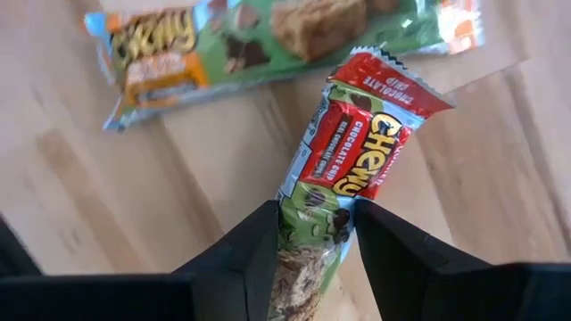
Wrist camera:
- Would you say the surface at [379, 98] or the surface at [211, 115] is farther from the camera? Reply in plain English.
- The surface at [211, 115], by depth.
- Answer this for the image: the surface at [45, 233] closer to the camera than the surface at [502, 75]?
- No.
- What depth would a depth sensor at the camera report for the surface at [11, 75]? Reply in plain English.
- It's roughly 11.4 cm from the lens.
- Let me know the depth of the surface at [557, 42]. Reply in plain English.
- About 9.6 cm from the camera.
